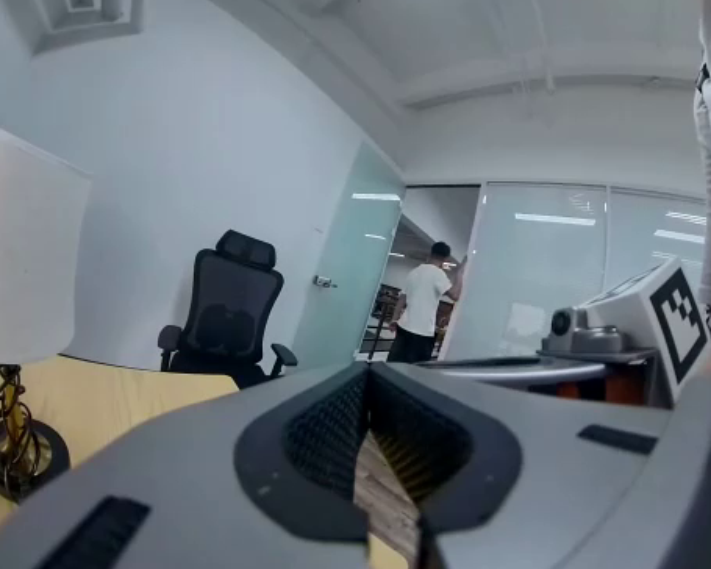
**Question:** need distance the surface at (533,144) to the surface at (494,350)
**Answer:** Around 1.86 metres

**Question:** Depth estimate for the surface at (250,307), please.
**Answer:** Around 1.31 metres

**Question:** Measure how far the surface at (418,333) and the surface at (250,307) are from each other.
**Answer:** Around 1.40 metres

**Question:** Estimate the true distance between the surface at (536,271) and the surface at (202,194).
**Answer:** Around 2.40 metres

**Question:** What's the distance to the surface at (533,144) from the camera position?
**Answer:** Around 1.60 metres

